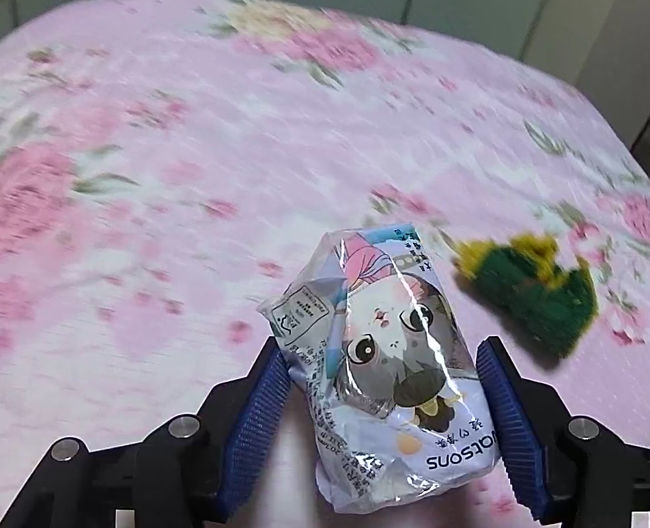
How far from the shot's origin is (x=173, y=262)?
0.174 meters

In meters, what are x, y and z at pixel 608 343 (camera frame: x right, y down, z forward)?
(0.142, 0.043, 0.176)

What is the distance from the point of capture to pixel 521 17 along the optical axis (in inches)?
36.77

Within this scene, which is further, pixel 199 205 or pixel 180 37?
pixel 180 37

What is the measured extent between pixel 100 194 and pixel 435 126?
0.216 m

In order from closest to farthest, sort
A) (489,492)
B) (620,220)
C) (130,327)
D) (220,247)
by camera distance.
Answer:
(489,492) < (130,327) < (220,247) < (620,220)

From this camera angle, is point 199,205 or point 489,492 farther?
point 199,205

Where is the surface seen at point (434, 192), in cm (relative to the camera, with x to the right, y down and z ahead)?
(6.1, -4.0, 22.9)

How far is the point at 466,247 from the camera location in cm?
18.9

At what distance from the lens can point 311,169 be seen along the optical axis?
225 mm

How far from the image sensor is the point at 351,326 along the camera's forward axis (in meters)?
0.104

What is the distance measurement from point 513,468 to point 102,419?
130 millimetres

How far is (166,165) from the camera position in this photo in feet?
0.688

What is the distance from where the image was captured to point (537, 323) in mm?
161

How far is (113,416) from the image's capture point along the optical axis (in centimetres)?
12.8

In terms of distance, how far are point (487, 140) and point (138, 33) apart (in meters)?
0.302

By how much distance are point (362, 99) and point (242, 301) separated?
0.594 ft

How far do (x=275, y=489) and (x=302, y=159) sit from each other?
0.552ft

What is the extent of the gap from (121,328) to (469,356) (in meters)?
0.127

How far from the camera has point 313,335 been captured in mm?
107

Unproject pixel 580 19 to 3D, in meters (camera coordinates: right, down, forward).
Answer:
(0.614, -0.608, 0.770)

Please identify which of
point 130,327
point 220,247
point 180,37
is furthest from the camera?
point 180,37
